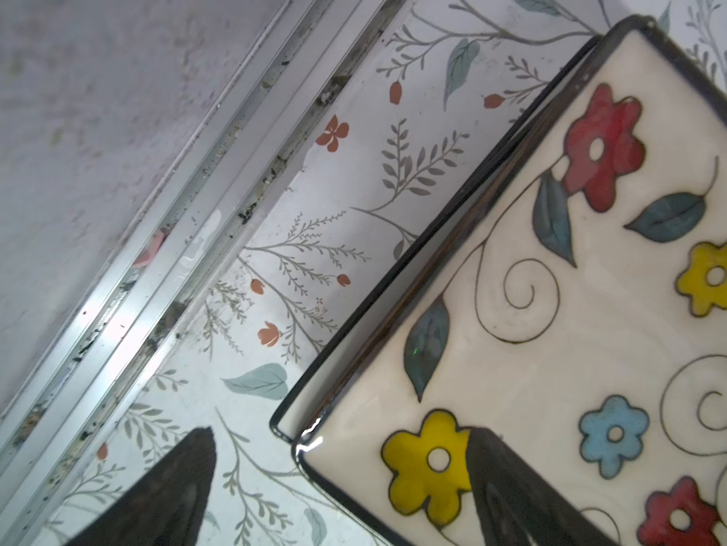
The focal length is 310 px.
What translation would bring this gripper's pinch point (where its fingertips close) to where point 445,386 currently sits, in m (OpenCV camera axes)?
(0.042, -0.004, 0.041)

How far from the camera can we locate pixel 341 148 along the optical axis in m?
0.15

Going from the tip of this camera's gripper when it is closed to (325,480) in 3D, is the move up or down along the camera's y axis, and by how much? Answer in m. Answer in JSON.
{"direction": "down", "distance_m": 0.031}

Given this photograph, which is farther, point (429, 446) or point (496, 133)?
point (496, 133)

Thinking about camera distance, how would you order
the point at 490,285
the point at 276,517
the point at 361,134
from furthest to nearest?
the point at 276,517, the point at 361,134, the point at 490,285

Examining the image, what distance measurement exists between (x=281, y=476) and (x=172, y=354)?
0.286ft

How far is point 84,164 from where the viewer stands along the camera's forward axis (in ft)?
0.39

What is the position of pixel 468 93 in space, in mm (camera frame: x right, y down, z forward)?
(52, -84, 157)

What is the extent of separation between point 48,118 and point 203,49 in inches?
2.99

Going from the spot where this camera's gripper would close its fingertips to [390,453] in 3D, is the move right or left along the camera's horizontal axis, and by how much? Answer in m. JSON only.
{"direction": "right", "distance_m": 0.019}

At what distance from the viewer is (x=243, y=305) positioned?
0.15 meters

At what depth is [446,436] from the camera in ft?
0.46

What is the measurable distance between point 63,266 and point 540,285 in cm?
23.4

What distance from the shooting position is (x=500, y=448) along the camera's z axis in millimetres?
87

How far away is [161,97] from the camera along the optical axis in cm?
13.7

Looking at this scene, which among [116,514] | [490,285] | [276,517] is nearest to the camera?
[116,514]

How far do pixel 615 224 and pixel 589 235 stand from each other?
1.3 cm

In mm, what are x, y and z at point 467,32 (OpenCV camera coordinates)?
(51, -111, 153)

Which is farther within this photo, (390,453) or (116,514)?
(390,453)

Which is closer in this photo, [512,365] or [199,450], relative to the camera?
[199,450]

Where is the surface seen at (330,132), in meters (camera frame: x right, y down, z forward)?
(-0.017, -0.065, 0.150)

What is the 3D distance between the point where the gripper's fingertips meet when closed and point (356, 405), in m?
0.03

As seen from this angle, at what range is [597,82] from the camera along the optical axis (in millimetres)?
122

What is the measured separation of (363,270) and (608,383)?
12.4cm

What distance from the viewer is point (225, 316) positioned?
0.506ft

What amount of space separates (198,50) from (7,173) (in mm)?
91

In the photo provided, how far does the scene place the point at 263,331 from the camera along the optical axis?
0.16m
